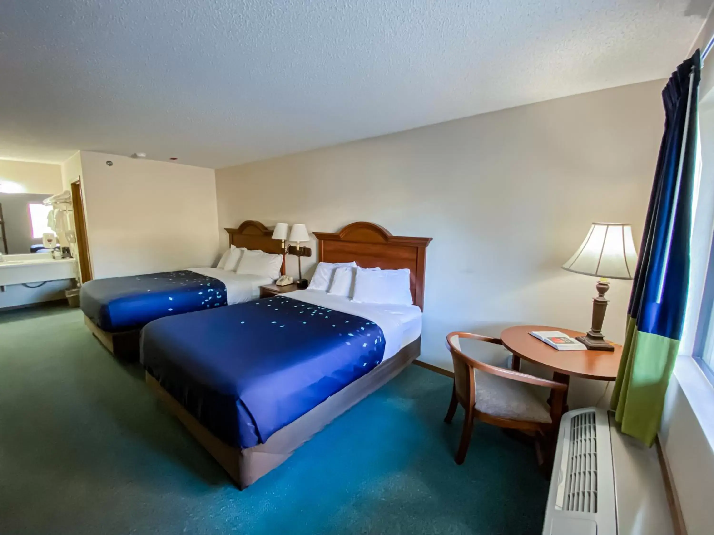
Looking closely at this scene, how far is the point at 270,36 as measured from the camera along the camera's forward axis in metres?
1.47

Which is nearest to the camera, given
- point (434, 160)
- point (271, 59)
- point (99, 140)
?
point (271, 59)

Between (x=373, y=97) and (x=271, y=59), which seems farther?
(x=373, y=97)

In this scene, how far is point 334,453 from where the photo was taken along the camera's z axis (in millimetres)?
1907

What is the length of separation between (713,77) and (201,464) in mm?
3104

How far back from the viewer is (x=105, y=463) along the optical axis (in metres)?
1.79

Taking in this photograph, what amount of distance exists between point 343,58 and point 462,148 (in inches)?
54.5

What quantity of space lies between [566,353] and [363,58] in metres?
2.04

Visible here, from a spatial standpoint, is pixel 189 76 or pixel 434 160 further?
pixel 434 160

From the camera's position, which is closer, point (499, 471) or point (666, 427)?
point (666, 427)

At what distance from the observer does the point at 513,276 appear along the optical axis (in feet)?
8.10

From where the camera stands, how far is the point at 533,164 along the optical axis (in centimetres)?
231

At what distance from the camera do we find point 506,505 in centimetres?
157

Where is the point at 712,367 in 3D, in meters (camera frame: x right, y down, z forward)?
(1.56, 0.44, 1.35)

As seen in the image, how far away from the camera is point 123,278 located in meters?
3.86

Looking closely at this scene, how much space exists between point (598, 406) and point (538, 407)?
0.86 m

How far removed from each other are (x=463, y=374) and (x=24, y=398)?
329 cm

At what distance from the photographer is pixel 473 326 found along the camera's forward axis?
106 inches

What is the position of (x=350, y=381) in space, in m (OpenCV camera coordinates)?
(-0.04, 0.76, 2.04)

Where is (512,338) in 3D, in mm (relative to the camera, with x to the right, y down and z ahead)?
(1015, 468, 2014)

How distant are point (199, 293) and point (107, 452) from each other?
178cm

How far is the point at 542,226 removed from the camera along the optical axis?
2.32 metres

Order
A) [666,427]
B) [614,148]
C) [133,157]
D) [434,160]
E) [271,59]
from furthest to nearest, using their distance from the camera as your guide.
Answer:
[133,157] → [434,160] → [614,148] → [271,59] → [666,427]
